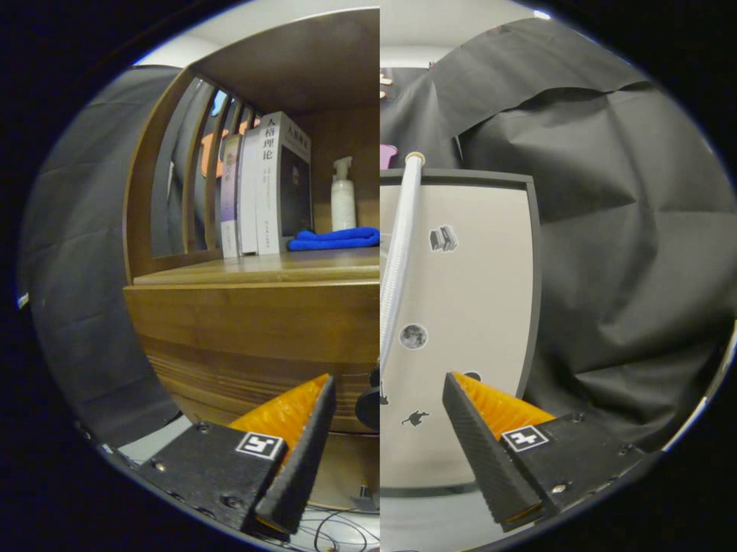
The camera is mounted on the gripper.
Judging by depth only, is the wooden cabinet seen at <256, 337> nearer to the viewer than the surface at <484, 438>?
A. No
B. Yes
A.
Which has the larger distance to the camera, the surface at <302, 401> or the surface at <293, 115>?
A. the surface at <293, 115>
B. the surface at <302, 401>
A.
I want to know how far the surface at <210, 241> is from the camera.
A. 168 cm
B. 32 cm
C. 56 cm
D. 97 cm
B.
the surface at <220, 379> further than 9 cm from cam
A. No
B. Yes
B.
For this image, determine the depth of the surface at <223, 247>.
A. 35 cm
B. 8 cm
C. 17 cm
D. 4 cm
A.
